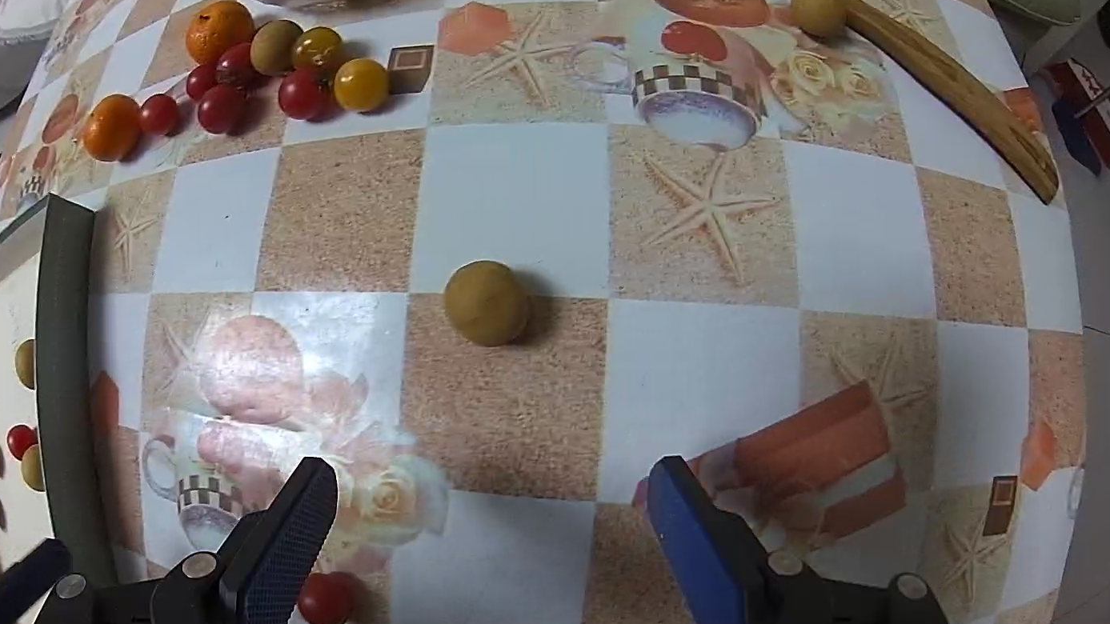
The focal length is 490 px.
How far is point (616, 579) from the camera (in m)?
0.14
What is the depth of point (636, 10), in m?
0.16
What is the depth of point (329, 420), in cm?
16.3
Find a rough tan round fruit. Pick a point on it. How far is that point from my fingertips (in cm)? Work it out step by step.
Where the fingertips would meet: at (494, 472), depth ≈ 12.9 cm
Rough tan round fruit: at (486, 305), depth ≈ 13.7 cm
Forward = object depth − fingertip depth = 13.7 − 12.9 = 0.8 cm
Right of the fingertips ≈ -0.2 cm
Down from the fingertips ≈ -4.5 cm
Straight-line distance = √(forward² + right² + down²) = √(0.8² + (-0.2)² + (-4.5)²) = 4.6 cm
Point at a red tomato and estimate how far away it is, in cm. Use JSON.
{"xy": [326, 597], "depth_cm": 14.3}
